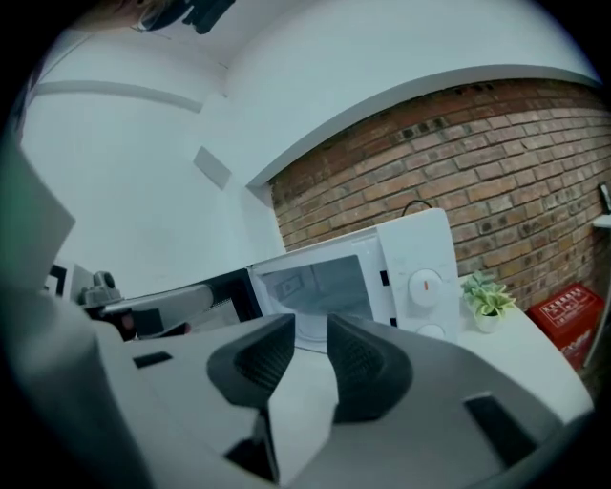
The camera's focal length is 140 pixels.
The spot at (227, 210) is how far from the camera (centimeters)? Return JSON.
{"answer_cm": 70.4}
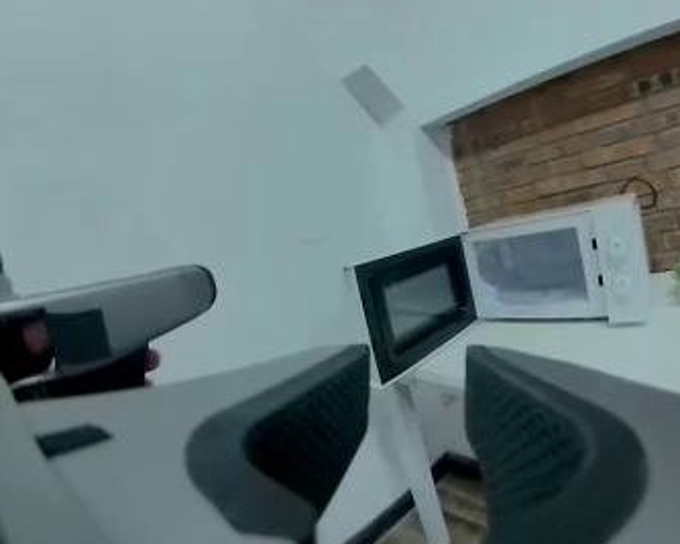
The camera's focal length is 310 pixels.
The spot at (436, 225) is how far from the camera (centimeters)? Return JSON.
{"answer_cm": 102.6}
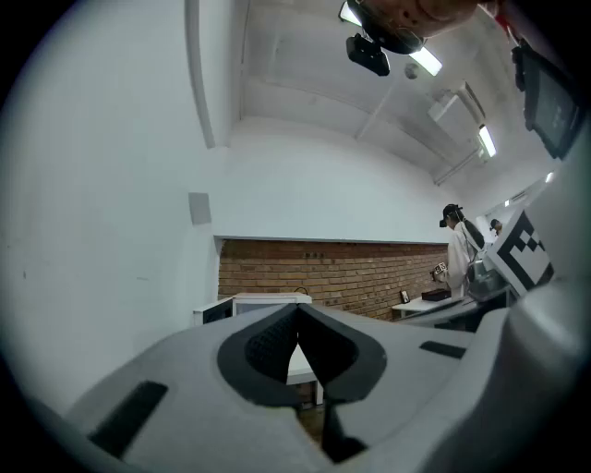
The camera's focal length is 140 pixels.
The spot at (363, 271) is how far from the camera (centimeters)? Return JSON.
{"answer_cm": 123.2}
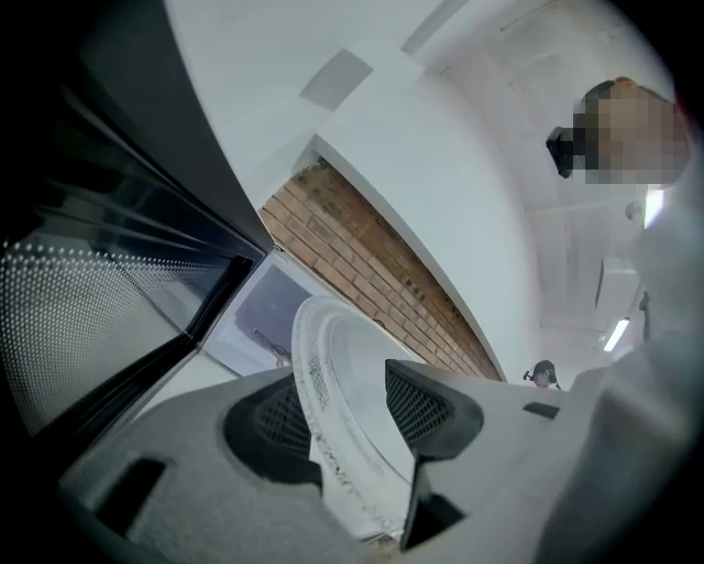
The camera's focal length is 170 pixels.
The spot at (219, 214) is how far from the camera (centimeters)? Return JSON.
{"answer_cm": 8.1}
